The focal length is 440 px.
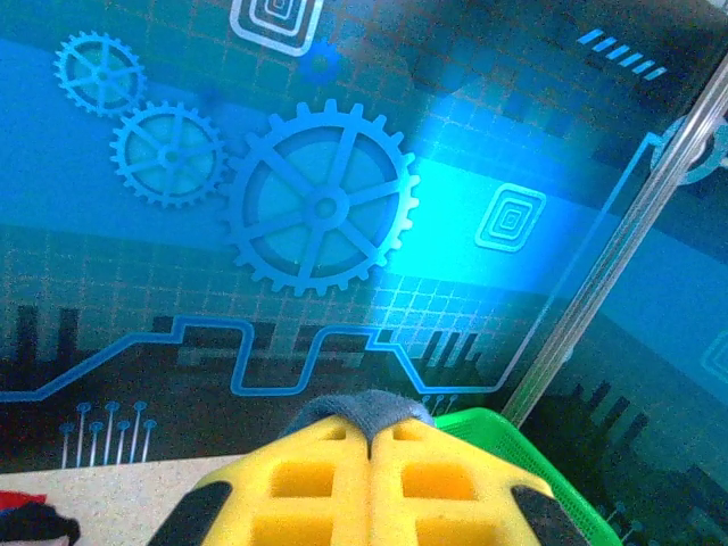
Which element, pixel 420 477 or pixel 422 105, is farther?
pixel 422 105

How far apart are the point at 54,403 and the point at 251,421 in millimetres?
294

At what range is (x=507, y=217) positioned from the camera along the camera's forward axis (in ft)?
2.438

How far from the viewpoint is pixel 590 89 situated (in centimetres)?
66.8

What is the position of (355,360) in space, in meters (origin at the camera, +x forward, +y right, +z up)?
(0.785, -0.015, -0.155)

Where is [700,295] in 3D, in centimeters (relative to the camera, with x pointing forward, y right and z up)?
(74.1, 56.9, -3.9)

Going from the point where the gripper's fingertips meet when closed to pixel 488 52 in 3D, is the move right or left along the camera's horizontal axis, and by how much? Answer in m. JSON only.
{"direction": "right", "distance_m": 0.163}

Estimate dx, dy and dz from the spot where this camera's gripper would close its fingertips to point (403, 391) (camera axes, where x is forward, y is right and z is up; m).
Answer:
(0.784, 0.077, -0.202)

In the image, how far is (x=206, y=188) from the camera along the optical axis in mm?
539

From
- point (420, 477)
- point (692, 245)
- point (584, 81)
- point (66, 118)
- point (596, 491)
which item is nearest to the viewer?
point (420, 477)

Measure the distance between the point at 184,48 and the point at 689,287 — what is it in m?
0.845

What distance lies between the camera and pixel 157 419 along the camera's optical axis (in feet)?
2.260

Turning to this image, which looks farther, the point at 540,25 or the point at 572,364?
the point at 572,364

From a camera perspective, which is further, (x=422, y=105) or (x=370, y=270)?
(x=370, y=270)

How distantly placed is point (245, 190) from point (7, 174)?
9.60 inches

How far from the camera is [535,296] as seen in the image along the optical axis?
34.34 inches

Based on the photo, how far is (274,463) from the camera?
0.069 meters

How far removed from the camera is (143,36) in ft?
1.434

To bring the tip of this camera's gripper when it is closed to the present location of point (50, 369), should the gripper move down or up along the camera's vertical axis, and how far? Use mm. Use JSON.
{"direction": "down", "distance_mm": 94}

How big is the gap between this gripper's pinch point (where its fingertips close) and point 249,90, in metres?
0.490

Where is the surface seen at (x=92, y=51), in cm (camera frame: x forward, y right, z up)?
(42.9, -26.6, 21.6)

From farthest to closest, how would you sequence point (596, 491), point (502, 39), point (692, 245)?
point (596, 491) → point (692, 245) → point (502, 39)

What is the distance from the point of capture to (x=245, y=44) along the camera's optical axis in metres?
0.474

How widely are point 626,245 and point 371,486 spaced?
92.3 cm

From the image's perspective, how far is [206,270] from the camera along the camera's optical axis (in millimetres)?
594

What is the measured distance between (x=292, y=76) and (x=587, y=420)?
0.844 metres

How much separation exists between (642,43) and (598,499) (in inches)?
31.93
